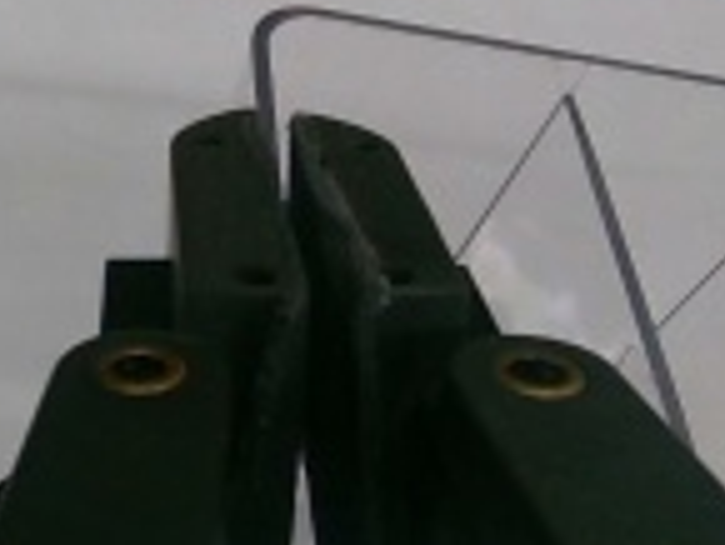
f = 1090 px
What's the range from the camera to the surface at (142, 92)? 24.8 centimeters.
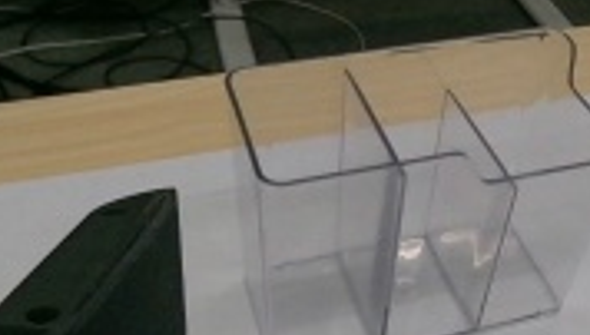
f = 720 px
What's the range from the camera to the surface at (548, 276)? 27.2 centimeters.
